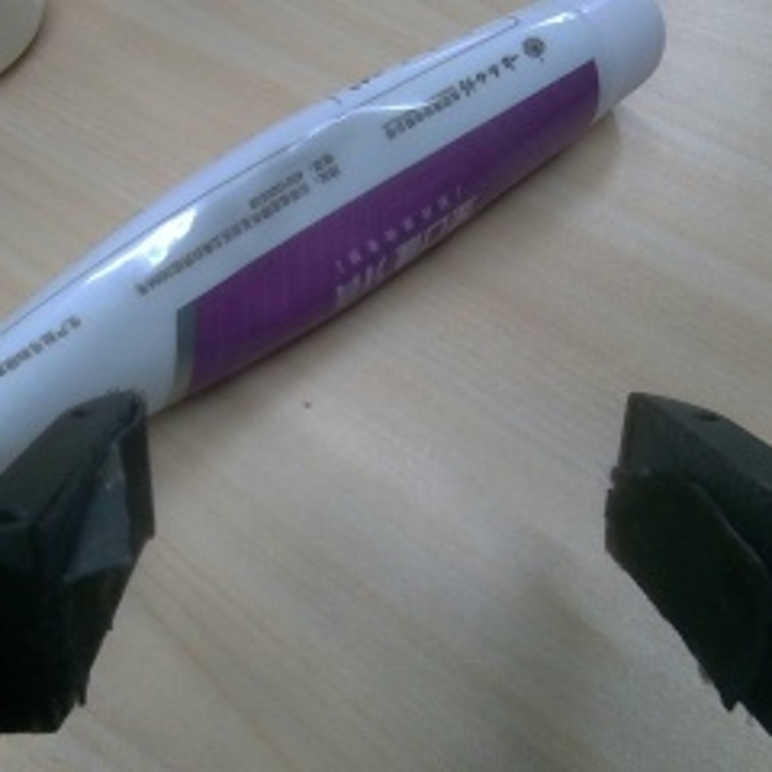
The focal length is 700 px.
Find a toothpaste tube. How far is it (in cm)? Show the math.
Pixel: (310, 213)
Endpoints: (146, 211), (240, 368)
Apparent size = √((240 - 146)² + (368 - 211)²) = 183 px
Actual size ≈ 3.4 cm
Distance from the camera = focal length · actual size / apparent size = 700 · 3.4 / 183 = 13.0 cm
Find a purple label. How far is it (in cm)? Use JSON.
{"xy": [310, 278], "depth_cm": 13.4}
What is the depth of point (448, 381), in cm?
14.3
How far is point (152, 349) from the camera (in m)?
0.122
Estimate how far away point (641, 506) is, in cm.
8.8
